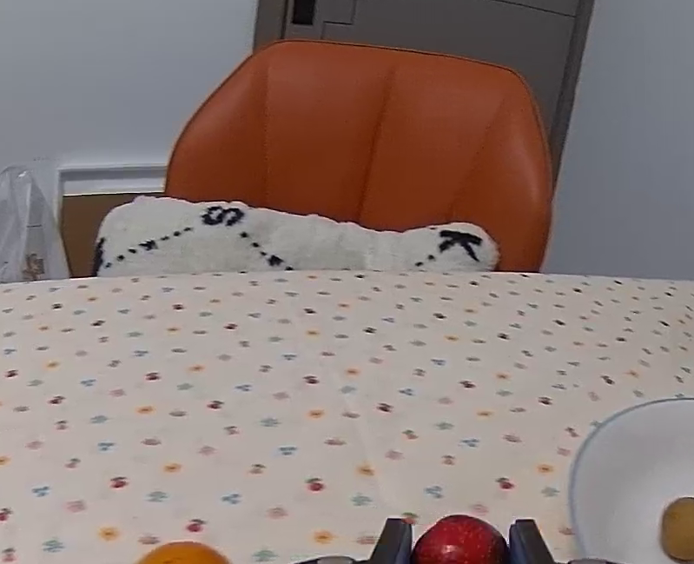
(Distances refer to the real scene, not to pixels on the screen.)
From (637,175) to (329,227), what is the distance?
100.7 centimetres

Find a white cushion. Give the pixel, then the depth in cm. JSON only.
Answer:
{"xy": [296, 244], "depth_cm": 73.0}

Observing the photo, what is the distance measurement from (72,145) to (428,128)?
3.753 ft

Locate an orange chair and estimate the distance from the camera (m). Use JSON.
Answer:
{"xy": [366, 148], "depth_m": 0.824}

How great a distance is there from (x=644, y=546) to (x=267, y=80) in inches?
28.81

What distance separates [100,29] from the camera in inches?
57.59

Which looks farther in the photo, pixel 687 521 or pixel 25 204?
pixel 25 204

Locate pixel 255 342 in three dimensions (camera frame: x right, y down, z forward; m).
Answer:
(-0.056, 0.036, 0.389)

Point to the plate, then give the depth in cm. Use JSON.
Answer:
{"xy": [609, 461], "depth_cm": 24.8}

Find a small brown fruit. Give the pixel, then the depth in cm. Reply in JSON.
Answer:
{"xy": [689, 529], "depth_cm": 22.2}

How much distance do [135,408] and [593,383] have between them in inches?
10.36

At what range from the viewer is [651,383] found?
0.373 meters

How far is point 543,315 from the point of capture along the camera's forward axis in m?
0.459

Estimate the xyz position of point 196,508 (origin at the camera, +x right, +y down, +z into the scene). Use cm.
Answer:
(-6.6, 9.2, 25.6)

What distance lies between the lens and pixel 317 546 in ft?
0.787

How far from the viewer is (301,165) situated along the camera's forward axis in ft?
2.706

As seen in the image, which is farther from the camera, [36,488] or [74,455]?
[74,455]

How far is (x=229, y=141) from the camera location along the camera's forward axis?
800 millimetres

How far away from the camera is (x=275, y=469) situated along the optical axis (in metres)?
0.282

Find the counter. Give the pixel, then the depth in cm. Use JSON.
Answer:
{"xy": [141, 400], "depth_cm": 32.5}

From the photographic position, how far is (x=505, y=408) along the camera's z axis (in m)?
0.337
